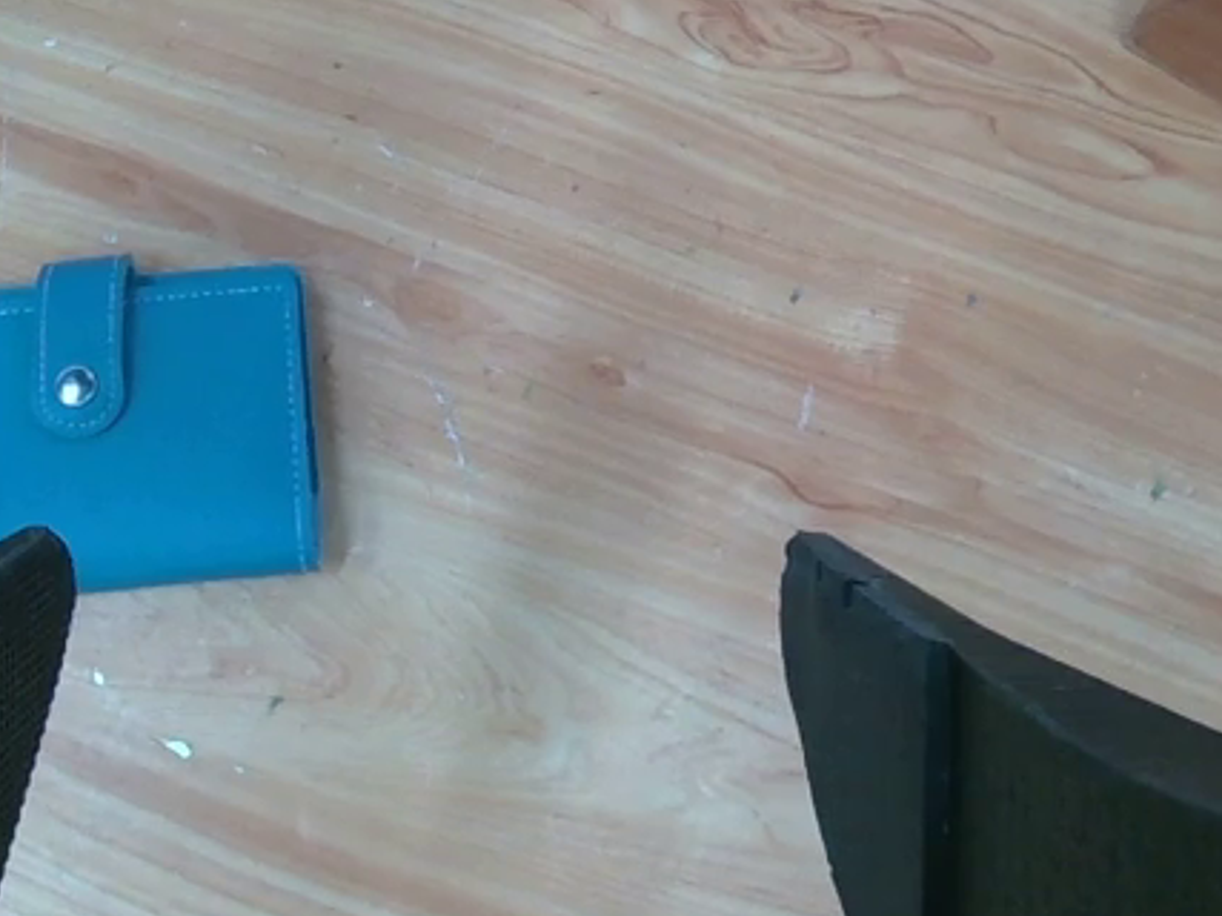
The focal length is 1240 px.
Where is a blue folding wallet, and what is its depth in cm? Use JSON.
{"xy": [93, 393], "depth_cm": 29.0}
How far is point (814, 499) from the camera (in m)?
0.31
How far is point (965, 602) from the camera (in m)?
0.31
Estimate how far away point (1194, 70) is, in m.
0.32
